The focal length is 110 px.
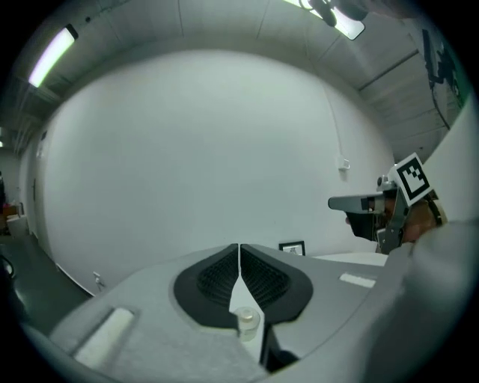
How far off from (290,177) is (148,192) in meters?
0.70

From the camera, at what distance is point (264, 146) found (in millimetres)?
542

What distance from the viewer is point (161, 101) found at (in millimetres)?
462

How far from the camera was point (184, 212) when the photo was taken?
47.2cm

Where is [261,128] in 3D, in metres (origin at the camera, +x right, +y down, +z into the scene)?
(0.114, -0.320, 0.544)

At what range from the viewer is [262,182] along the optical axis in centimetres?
53.3

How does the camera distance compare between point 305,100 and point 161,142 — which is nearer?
point 161,142

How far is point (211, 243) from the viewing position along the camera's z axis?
483mm

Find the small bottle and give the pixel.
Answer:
(248, 319)

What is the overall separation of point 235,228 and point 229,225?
3.1 centimetres

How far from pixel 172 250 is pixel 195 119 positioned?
0.65 m

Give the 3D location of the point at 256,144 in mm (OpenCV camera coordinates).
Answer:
(82, -226, 536)

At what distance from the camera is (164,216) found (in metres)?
0.46

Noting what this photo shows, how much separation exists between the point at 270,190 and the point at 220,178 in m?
0.24

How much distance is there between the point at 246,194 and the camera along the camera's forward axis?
518 millimetres

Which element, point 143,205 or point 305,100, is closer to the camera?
point 143,205

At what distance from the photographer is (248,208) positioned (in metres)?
0.52
